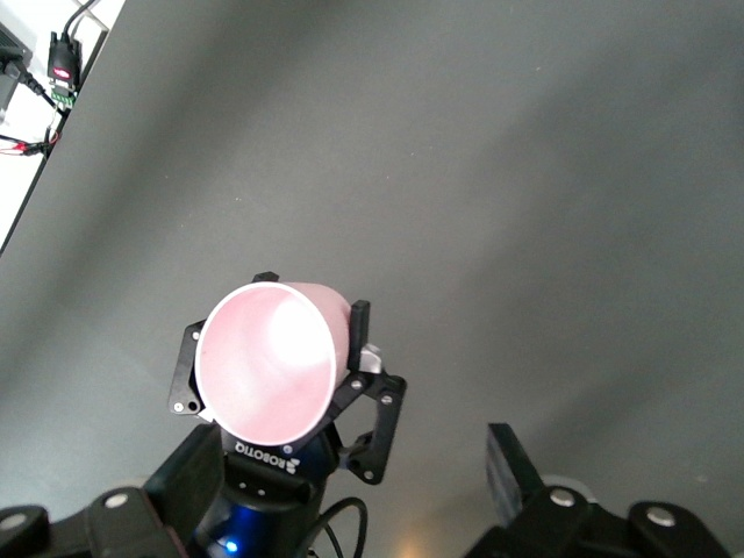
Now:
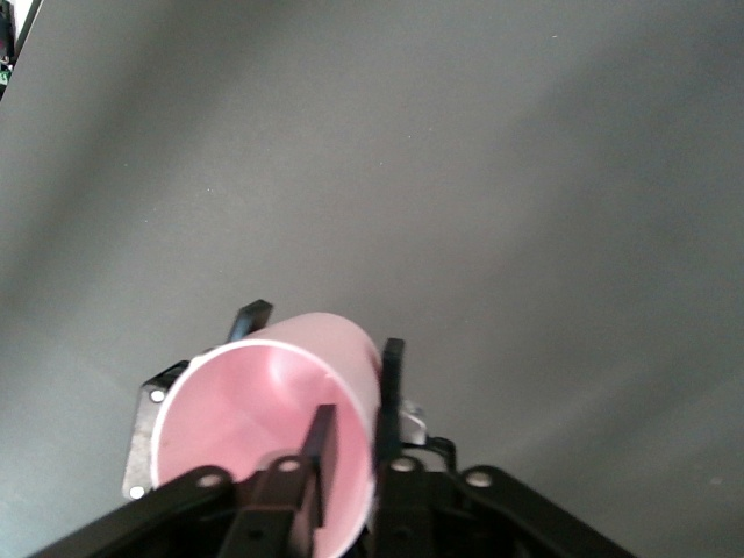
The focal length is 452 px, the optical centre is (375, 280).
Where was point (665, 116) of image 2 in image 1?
[638, 138]
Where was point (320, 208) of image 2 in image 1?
[333, 216]
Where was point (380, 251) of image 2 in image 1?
[386, 255]
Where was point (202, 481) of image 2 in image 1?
on the gripper
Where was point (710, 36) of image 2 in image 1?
[673, 70]
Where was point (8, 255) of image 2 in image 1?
[62, 254]
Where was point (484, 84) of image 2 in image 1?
[477, 109]
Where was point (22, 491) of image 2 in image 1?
[60, 472]
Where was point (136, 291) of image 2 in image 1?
[170, 288]
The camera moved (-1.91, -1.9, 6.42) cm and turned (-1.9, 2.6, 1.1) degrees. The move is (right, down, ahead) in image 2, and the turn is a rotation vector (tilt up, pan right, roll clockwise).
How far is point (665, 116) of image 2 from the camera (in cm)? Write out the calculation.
Same point in image 1: (638, 138)
Lens distortion: small
With the camera's turn undone = (638, 138) rotated by (1.9, -2.6, -1.1) degrees = (611, 120)
Disparity in x = 611 − 665 = -54 px
Pixels from centre = 611 − 375 = 236 px
Depth = (focal length × move right − pixels from centre × move ahead) / disparity = (452 × (-1.91) − 236 × 6.42) / (-54) = (-863.32 − 1515.12) / (-54) = -2378.44 / (-54) = 44.0 cm
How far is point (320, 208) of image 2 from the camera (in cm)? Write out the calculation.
Same point in image 1: (333, 216)
Lens distortion: small
With the camera's turn undone = (333, 216) rotated by (1.9, -2.6, -1.1) degrees = (311, 201)
Disparity in x = 311 − 320 = -9 px, too small to triangulate
Estimated depth ≈ 53.1 cm
